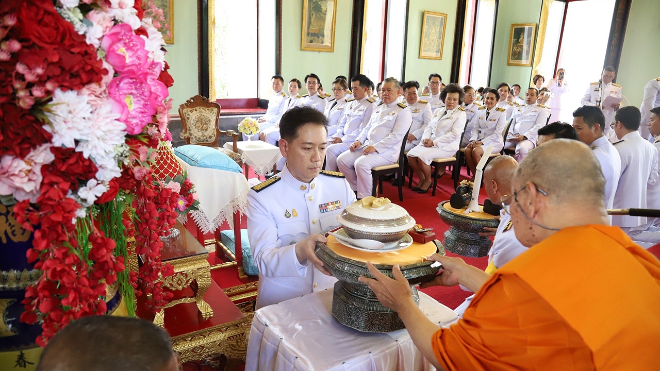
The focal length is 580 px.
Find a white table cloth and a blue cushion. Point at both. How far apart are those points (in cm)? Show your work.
White table cloth: at (216, 196), depth ≈ 346.7 cm
Blue cushion: at (206, 157), depth ≈ 348.5 cm
Offset across the image ≈ 23.9 cm
Depth offset = 348.5 − 346.7 = 1.8 cm
Total distance = √(offset across the image² + depth offset²) = √(23.9² + 1.8²) = 24.0 cm
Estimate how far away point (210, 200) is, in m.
3.46
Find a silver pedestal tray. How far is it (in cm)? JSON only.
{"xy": [361, 296], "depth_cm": 204.8}
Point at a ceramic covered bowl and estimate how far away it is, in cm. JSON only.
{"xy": [375, 222], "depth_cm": 201.3}
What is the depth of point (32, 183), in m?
1.57
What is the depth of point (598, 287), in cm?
166.9
